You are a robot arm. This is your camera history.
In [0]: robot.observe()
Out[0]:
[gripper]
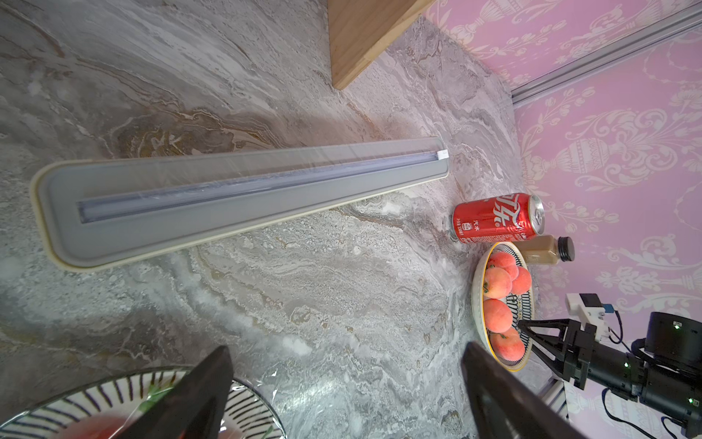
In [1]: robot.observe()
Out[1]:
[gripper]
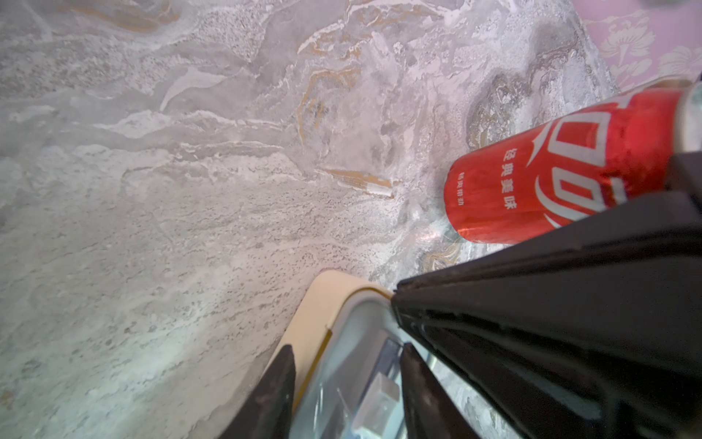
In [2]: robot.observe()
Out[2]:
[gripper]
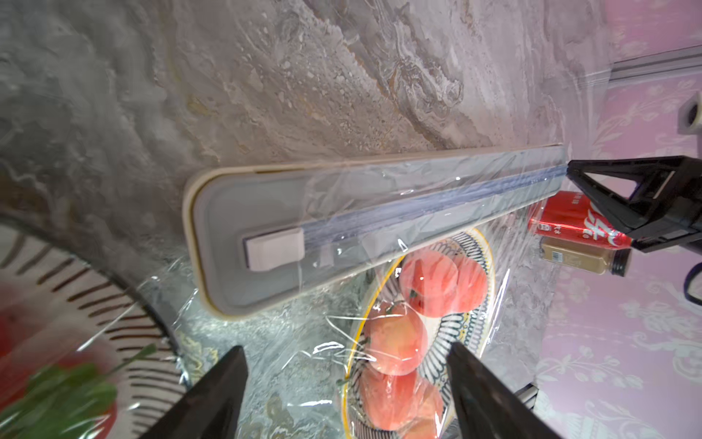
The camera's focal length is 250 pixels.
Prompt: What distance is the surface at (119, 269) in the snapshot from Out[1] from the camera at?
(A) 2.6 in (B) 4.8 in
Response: (B)

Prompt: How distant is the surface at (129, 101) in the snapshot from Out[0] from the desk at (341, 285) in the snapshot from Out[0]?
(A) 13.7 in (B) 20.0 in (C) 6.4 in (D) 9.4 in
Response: (D)

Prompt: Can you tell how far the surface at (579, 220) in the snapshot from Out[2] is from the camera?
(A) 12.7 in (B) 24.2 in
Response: (A)

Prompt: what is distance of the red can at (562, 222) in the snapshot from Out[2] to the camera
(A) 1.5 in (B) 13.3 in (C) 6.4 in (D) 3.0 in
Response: (B)

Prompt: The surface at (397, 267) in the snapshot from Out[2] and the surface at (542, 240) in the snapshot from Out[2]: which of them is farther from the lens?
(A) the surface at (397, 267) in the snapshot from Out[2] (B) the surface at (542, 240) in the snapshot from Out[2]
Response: (B)

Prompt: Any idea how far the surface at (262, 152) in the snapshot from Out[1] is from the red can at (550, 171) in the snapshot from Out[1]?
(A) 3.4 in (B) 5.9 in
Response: (B)

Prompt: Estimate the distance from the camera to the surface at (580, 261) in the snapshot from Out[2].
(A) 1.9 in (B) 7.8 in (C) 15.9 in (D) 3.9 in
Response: (C)

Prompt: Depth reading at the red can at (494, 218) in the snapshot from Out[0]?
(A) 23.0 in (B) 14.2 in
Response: (B)

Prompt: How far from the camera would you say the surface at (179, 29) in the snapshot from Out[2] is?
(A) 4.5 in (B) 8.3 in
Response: (A)

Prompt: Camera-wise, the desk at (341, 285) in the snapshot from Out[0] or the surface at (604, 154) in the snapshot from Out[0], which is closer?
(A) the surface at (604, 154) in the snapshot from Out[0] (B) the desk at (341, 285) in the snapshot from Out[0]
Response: (B)

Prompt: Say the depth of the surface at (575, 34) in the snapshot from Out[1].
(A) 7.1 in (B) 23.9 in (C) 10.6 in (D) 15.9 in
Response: (C)

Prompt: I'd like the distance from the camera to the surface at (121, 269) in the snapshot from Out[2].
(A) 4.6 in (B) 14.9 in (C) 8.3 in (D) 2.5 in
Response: (A)

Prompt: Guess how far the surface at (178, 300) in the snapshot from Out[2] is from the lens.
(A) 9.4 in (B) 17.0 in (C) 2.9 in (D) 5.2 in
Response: (D)

